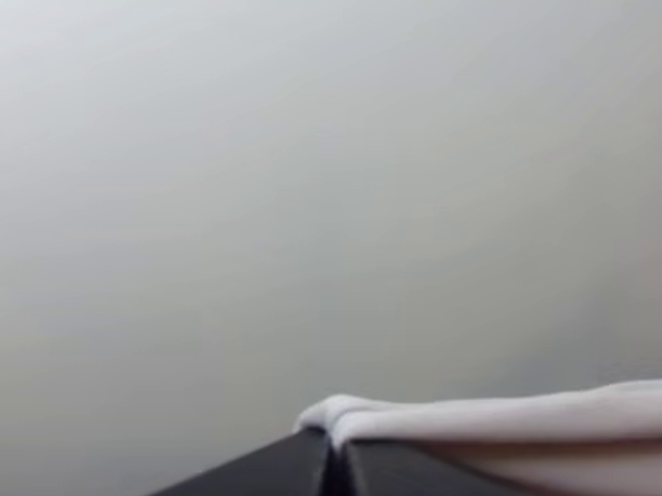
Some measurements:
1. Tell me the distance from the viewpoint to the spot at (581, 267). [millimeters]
approximately 899 millimeters
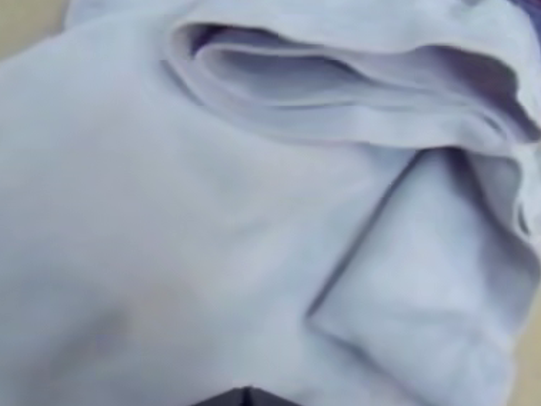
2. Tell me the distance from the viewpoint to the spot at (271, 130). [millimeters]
approximately 162 millimeters
